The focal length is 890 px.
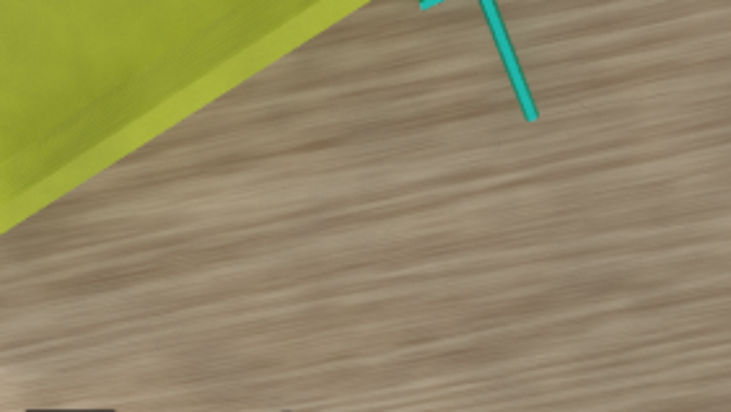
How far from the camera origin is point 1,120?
323mm

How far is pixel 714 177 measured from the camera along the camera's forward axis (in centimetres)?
35.7

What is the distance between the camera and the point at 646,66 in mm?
328

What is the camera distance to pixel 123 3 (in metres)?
0.302

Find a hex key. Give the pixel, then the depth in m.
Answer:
(496,29), 0.312 m
